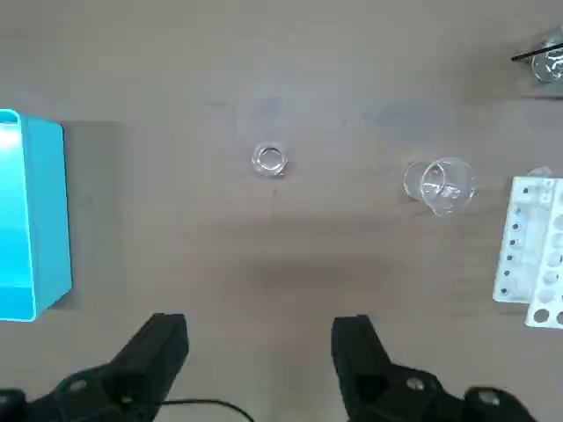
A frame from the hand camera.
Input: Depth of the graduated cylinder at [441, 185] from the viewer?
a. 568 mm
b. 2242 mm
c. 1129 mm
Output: a
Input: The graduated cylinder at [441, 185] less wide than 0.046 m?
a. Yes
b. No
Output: b
